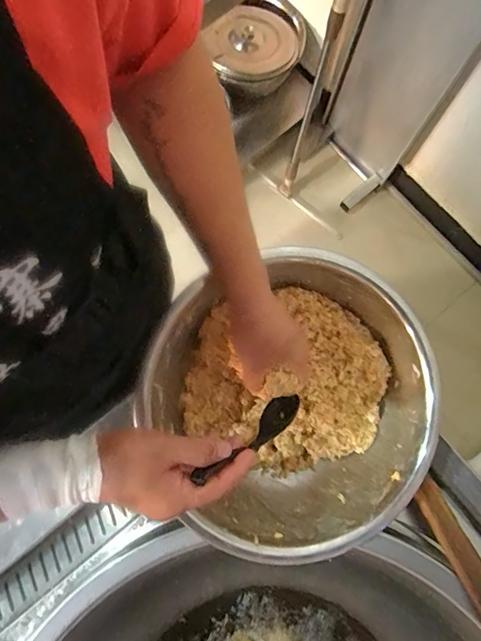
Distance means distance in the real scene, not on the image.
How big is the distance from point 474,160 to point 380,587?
1.05 metres

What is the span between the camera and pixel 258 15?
1.35 metres

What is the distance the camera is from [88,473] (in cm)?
35.9

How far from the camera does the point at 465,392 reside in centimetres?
146.6

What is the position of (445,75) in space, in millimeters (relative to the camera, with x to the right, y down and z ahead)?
(536, -641, 1172)

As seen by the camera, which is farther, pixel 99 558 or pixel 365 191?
pixel 365 191

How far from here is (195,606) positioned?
0.74m

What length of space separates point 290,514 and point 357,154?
1263mm

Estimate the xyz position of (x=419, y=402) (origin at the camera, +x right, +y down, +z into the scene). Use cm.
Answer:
(22.8, 10.4, 56.8)

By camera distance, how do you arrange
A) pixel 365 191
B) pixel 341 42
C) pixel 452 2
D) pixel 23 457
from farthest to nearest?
pixel 365 191 → pixel 341 42 → pixel 452 2 → pixel 23 457

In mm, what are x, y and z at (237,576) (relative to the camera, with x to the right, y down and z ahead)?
(-5, 418, 730)

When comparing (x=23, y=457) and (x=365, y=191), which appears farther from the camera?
(x=365, y=191)

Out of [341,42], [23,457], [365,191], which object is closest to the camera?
[23,457]

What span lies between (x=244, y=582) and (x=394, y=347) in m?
0.46

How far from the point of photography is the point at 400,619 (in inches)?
26.90

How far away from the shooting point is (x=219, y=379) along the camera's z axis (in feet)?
1.95

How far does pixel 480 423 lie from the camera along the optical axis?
1443 millimetres

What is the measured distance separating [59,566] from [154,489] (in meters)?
0.40

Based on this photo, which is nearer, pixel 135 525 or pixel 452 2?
pixel 135 525

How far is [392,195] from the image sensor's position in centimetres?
148.2

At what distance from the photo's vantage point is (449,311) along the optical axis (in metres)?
1.46

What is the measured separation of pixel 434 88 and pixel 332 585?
1.23 meters

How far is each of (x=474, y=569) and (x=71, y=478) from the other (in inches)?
20.87
